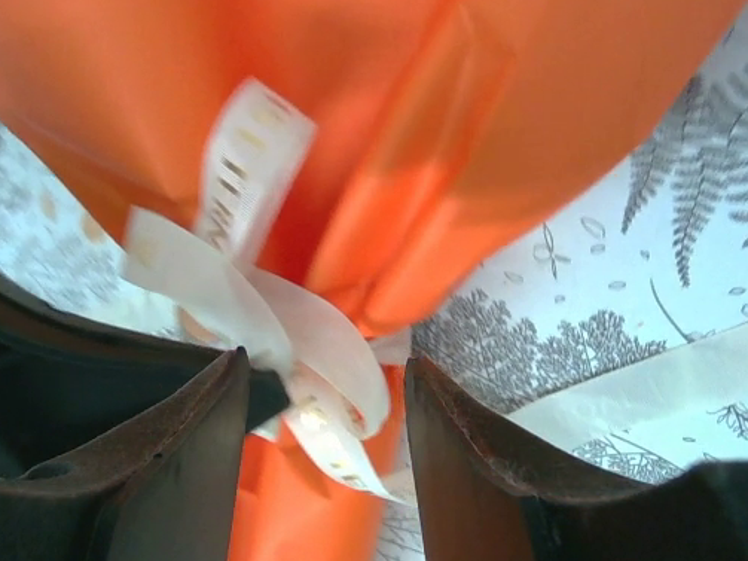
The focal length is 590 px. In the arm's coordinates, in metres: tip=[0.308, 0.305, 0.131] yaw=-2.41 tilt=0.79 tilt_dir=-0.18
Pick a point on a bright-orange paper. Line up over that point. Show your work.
Bright-orange paper: pixel (475, 76)
Where the gripper would land: (429, 302)
Error right in the image ≈ 0.017 m
Error up in the image ≈ 0.073 m
Image right, in the arm's axes = (cos(yaw), sin(yaw)) = (cos(-2.41), sin(-2.41)) = (-0.744, -0.668)
Image up, in the arm's axes = (-sin(yaw), cos(yaw)) = (0.668, -0.744)
Move = error right × image right + error up × image up = 0.017 × (-0.744, -0.668) + 0.073 × (0.668, -0.744) = (0.036, -0.066) m
Goal = tip + move = (0.308, 0.305) + (0.036, -0.066) = (0.344, 0.239) m
Distance to move = √(0.036² + (-0.066)²) = 0.075 m
Lined up before moving (within 0.02 m)? 0.075 ≥ 0.02, so no
